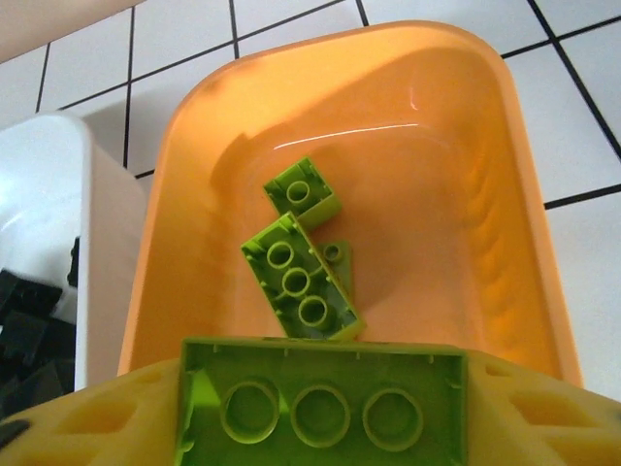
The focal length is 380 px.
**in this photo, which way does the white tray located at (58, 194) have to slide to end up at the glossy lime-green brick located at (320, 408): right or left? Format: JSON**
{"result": "right"}

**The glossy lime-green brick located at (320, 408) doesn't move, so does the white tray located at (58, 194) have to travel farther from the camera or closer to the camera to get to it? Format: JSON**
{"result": "closer"}

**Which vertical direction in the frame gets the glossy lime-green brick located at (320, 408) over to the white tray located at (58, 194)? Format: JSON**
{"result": "up"}

